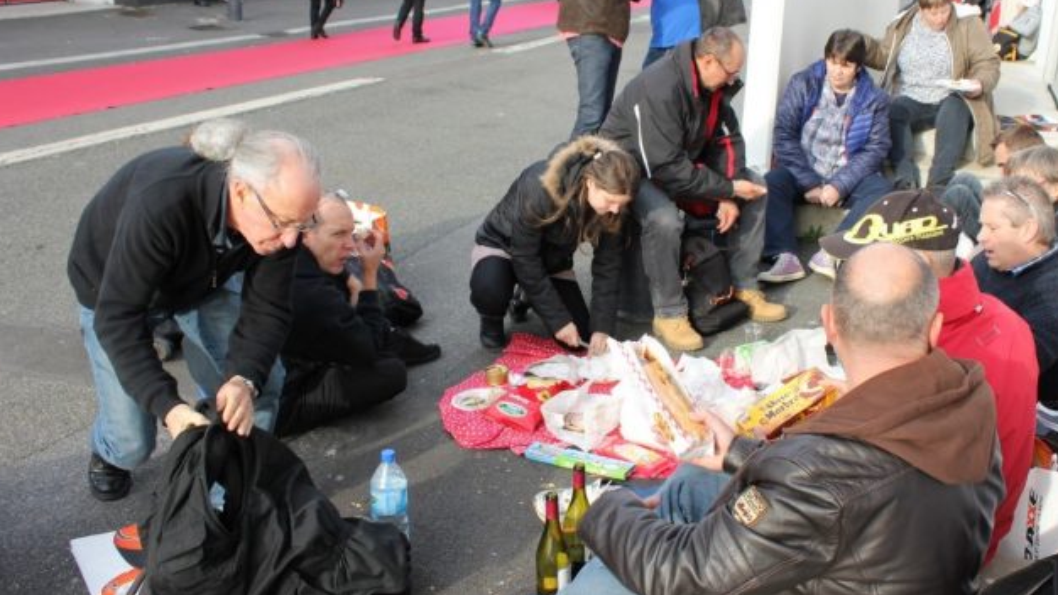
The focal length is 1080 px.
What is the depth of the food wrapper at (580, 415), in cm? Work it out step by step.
Edge pixels: (541, 414), (619, 414)
Actual size ≈ 31.9 cm
Size in pixels = 619 − 541 = 78 px
Depth = focal length × actual size ÷ size in pixels = 1080 × 31.9 ÷ 78 = 441.7 cm
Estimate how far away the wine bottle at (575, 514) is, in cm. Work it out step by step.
Edge pixels: (578, 463), (572, 578)
Actual size ≈ 36.0 cm
Size in pixels = √((578 − 572)² + (578 − 463)²) = 115 px
Depth = focal length × actual size ÷ size in pixels = 1080 × 36.0 ÷ 115 = 338.1 cm
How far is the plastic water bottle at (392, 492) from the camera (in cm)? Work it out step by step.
Edge pixels: (384, 448), (410, 537)
Actual size ≈ 31.3 cm
Size in pixels = √((410 − 384)² + (537 − 448)²) = 93 px
Depth = focal length × actual size ÷ size in pixels = 1080 × 31.3 ÷ 93 = 363.5 cm
